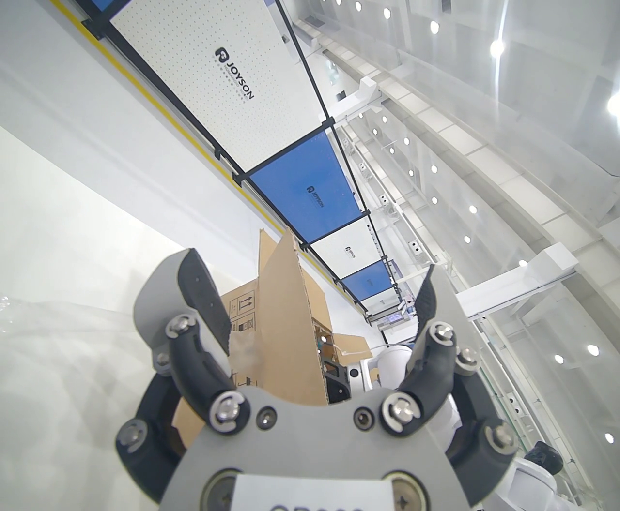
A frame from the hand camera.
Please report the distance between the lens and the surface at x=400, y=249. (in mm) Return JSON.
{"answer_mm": 8260}
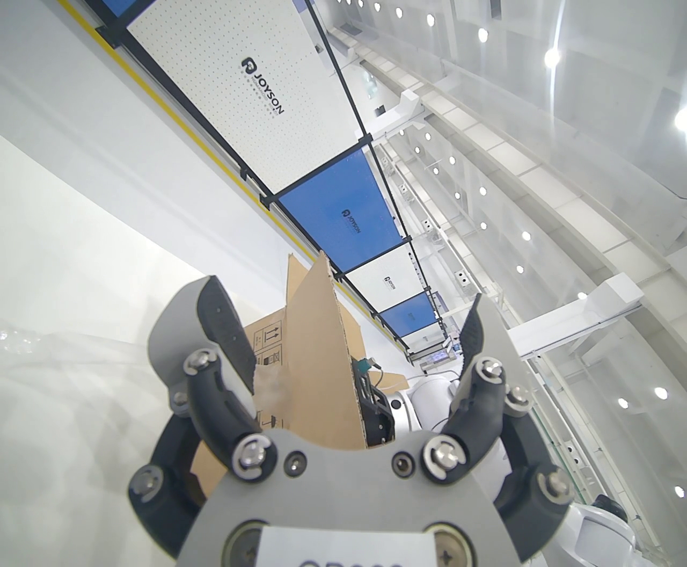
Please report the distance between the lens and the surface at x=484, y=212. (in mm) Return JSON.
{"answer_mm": 8423}
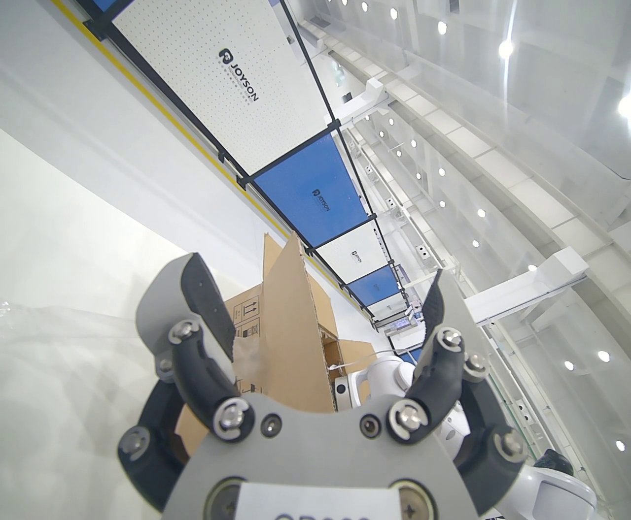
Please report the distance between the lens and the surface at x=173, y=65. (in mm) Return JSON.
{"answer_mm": 1599}
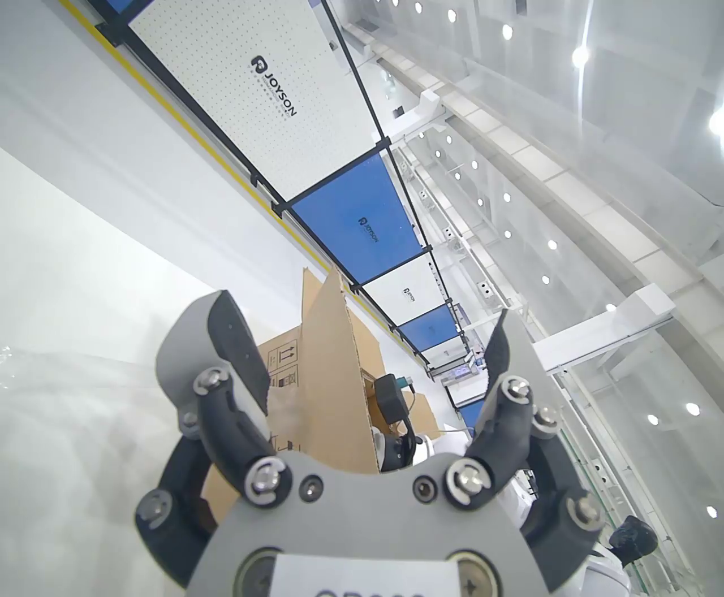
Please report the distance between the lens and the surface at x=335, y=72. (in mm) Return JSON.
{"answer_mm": 1754}
